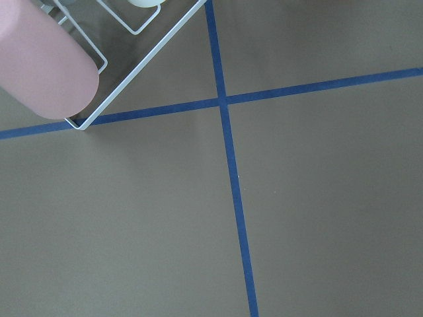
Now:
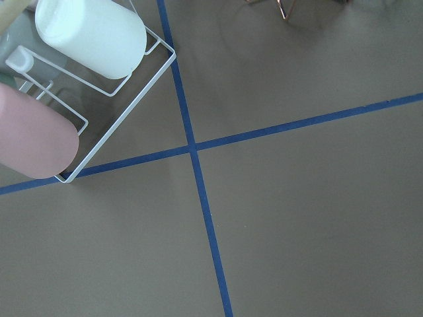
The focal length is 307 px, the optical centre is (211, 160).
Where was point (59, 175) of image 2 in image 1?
[71, 120]
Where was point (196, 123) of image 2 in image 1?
[229, 74]
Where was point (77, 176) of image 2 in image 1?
[92, 123]
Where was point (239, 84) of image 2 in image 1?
[281, 32]
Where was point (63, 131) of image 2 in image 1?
[83, 63]
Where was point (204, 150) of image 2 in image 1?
[235, 105]
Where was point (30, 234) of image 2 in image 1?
[37, 184]
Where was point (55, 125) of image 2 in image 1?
[74, 54]
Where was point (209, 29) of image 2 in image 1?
out of view
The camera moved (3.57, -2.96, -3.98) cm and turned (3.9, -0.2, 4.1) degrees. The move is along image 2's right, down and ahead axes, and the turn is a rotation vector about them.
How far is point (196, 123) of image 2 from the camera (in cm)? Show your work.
Same point in image 1: (229, 74)
Lens distortion: small
Without the rotation = (229, 74) rotated by (-3.9, 0.2, -4.1) degrees = (224, 95)
Shift in x = 224 − 196 = 28 px
Pixels from centre = 224 − 211 = 13 px
Depth = (focal length × move right − pixels from centre × move ahead) / shift = (307 × 3.57 − 13 × (-3.98)) / 28 = (1095.99 − (-51.74)) / 28 = 1147.73 / 28 = 41.0 cm
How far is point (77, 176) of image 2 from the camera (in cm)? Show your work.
Same point in image 1: (92, 123)
Lens distortion: small
Without the rotation = (92, 123) rotated by (-3.9, 0.2, -4.1) degrees = (92, 153)
Shift in y = 153 − 176 = -23 px
Pixels from centre = 153 − 160 = -7 px
Depth = (focal length × move down − pixels from centre × move ahead) / shift = (307 × (-2.96) − (-7) × (-3.98)) / (-23) = (-908.72 − 27.86) / (-23) = -936.58 / (-23) = 40.7 cm
